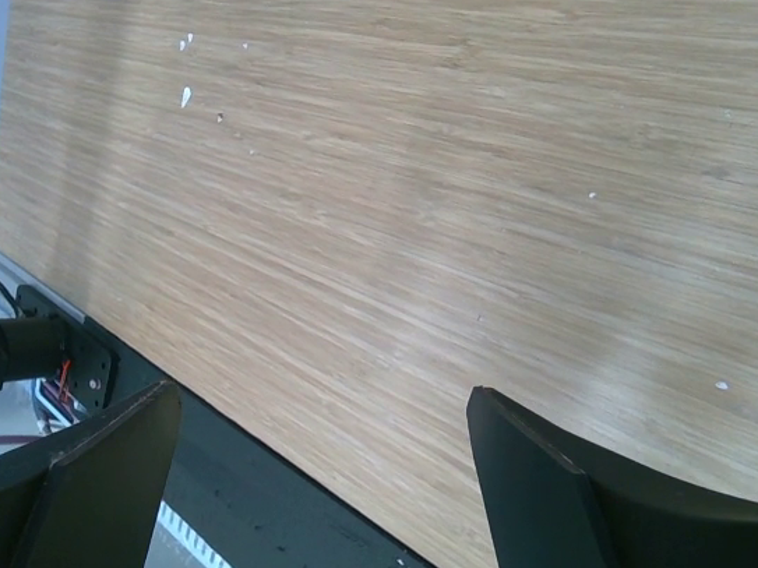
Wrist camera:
Q1. Figure out whether the black strip at [305, 549] lies left or right of the hand. Return JSON.
A1. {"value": "left"}

Q2. What's the forward offset of the black strip at [305, 549] from the fingertips along the tool axis in centimetres? Roughly is fine. Return JSON.
A2. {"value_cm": 4}

